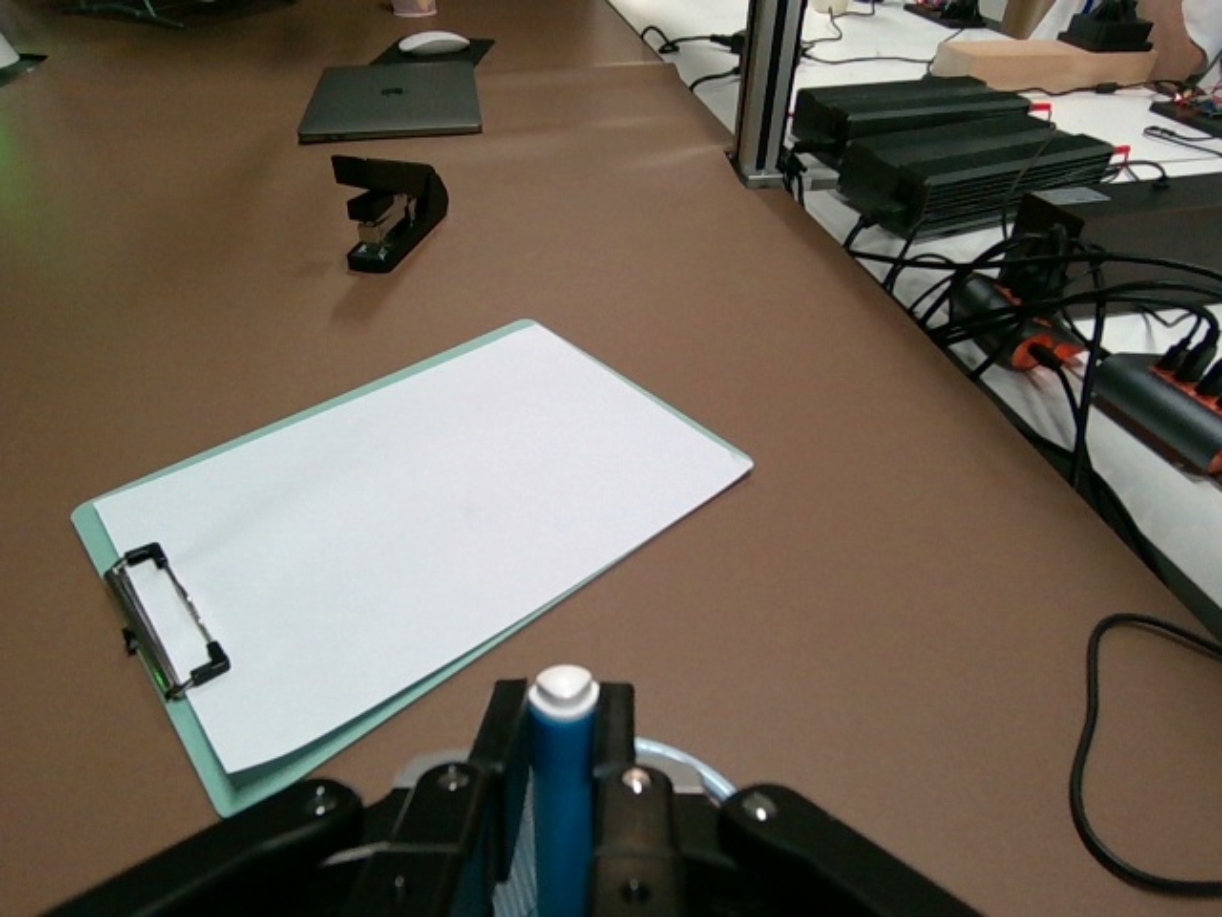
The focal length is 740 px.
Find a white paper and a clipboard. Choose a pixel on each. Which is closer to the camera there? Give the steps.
White paper: pixel (363, 543), depth ≈ 37.7 cm
Clipboard: pixel (455, 381), depth ≈ 48.9 cm
Compare the depths: 37.7 < 48.9
Closer to the camera: white paper
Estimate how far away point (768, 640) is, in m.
0.339
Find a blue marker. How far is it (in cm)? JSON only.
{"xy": [562, 696], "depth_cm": 14.2}
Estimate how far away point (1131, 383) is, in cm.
47.4
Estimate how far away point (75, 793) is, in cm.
28.0
